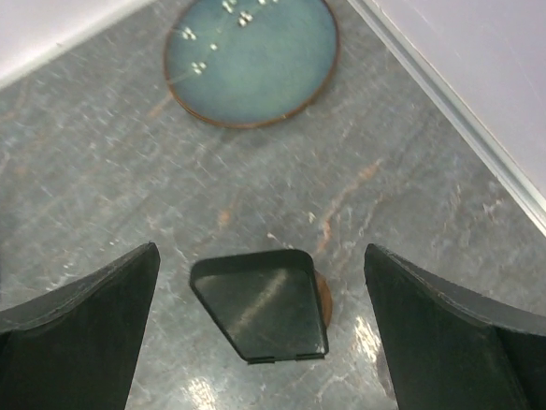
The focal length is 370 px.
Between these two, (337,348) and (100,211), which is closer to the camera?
(337,348)

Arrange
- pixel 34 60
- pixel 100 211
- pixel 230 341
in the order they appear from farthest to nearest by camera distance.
pixel 34 60
pixel 100 211
pixel 230 341

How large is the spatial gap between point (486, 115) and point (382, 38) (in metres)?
0.153

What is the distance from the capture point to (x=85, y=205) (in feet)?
1.422

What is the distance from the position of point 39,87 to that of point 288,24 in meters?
0.349

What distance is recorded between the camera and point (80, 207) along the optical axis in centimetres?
43.4

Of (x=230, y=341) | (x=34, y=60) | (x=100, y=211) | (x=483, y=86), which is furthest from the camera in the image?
(x=34, y=60)

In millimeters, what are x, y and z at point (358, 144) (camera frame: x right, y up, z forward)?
(95, 67, 408)

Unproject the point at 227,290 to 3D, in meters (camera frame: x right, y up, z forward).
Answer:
(-0.027, -0.051, 0.217)

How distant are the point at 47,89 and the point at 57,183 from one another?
14.4 centimetres

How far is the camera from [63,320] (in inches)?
3.10

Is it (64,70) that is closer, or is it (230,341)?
(230,341)

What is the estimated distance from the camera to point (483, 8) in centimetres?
33.3

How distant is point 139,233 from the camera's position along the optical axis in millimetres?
415

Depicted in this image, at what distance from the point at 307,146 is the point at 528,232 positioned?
0.782 ft

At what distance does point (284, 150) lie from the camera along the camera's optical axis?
418mm

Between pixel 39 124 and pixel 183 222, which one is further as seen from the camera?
pixel 39 124

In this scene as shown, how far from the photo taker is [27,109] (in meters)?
0.483

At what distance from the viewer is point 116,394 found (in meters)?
0.107

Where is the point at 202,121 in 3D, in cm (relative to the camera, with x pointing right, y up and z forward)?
(-8.6, 10.2, 44.2)

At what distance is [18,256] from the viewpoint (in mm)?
428

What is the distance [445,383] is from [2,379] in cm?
9.0

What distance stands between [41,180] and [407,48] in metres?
0.480
